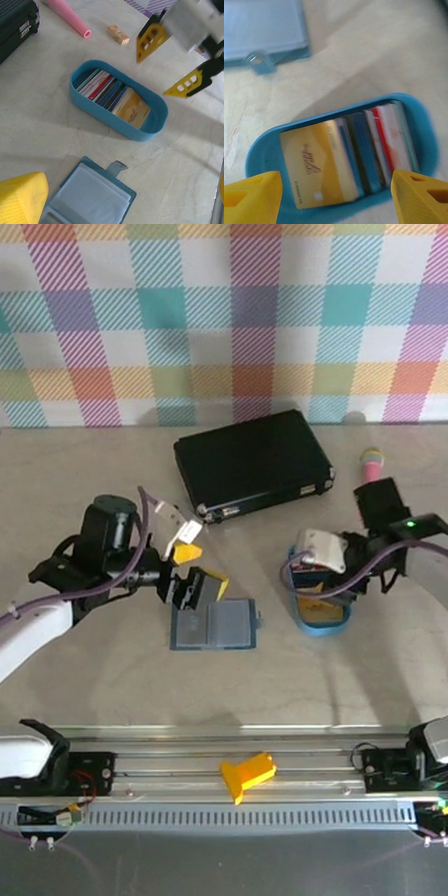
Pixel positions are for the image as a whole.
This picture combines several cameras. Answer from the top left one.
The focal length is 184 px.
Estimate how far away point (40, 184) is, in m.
0.087
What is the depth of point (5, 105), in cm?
29.4
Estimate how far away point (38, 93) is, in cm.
32.6
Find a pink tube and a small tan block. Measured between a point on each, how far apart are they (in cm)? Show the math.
Pink tube: pixel (66, 13), depth ≈ 43.9 cm
Small tan block: pixel (118, 34), depth ≈ 48.2 cm
Offset in the image plane ≈ 12.7 cm
Depth offset = 48.2 − 43.9 = 4.3 cm
Straight-line distance = √(offset in the image plane² + depth offset²) = √(12.7² + 4.3²) = 13.4 cm
